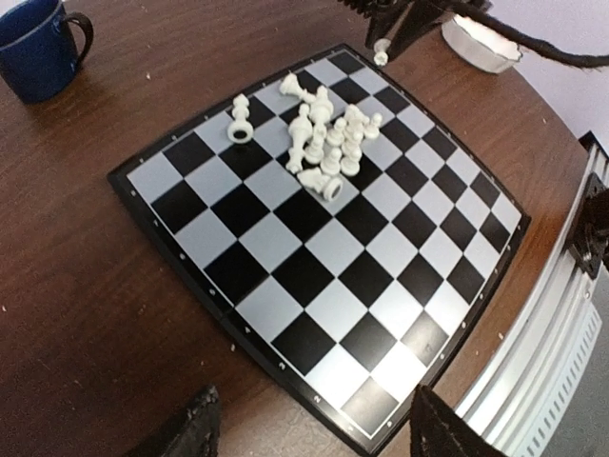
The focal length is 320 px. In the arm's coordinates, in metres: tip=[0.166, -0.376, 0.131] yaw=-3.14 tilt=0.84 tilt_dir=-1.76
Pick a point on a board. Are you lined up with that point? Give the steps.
Board: at (354, 295)
Where the gripper would land, going straight down: (280, 384)
Gap right in the picture ~ 0.048 m
Gap up in the picture ~ 0.061 m
Picture right, in the arm's axes = (cos(yaw), sin(yaw)) = (cos(-3.14), sin(-3.14)) = (-1.000, -0.002)
Picture up, in the arm's axes = (-sin(yaw), cos(yaw)) = (0.002, -1.000)
Move = gap right * picture right + gap up * picture up = 0.048 * (-1.000, -0.002) + 0.061 * (0.002, -1.000) = (-0.048, -0.061) m
Goal = tip + move = (0.166, -0.376) + (-0.048, -0.061) = (0.118, -0.437) m
Distance to move = sqrt((-0.048)**2 + (-0.061)**2) = 0.078 m
Lined up (within 0.02 m)? 0.078 >= 0.02, so no
